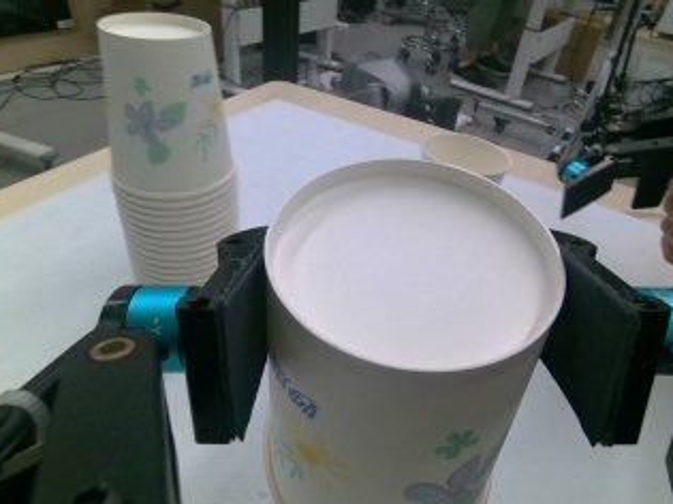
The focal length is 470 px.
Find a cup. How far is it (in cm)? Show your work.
Pixel: (407, 321)
Edges: (268, 335), (545, 335)
Span in pixels = 545 - 268 = 277 px
Real span ~ 5.0 cm
Depth = focal length * real span / span in pixels = 470 * 5.0 / 277 = 8.5 cm
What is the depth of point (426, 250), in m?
0.09
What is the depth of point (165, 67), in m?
0.22
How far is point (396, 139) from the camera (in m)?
0.57
